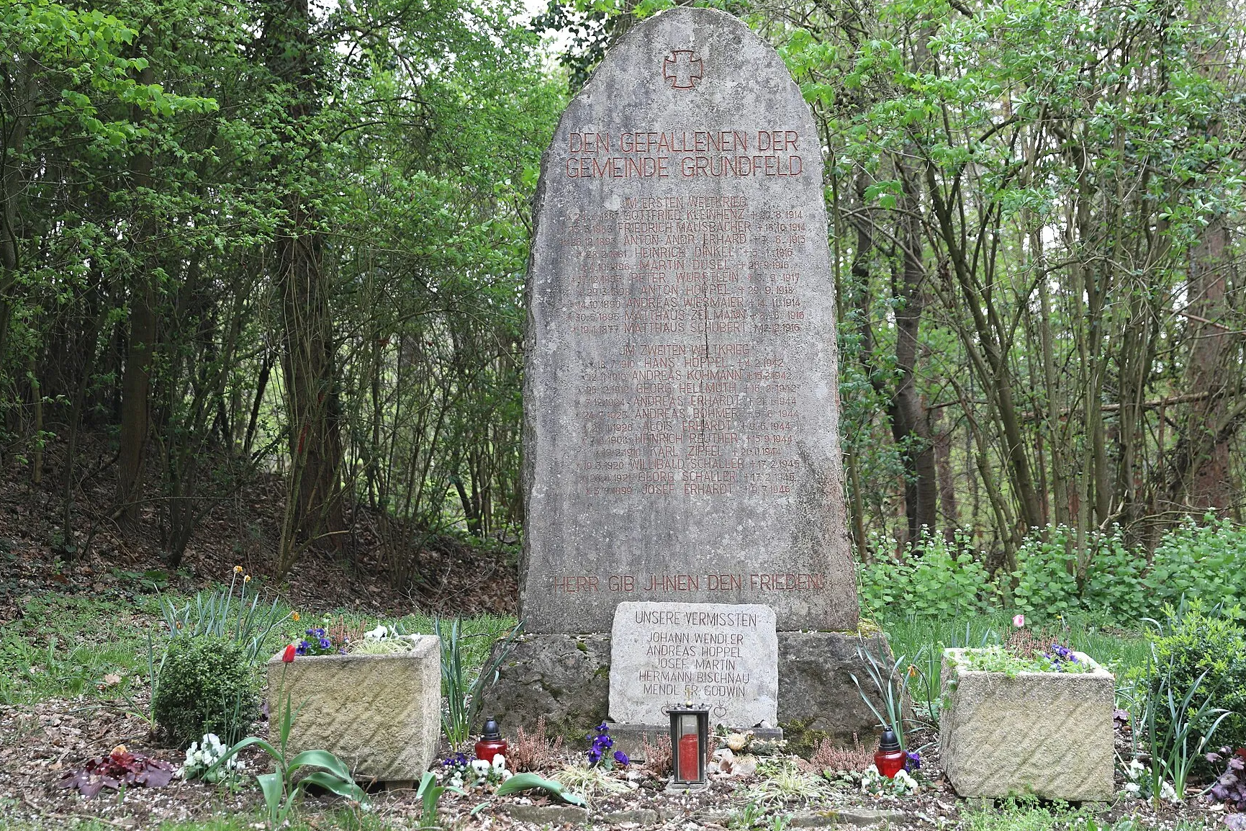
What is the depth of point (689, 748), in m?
4.668
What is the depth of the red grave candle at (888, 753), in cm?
471.1
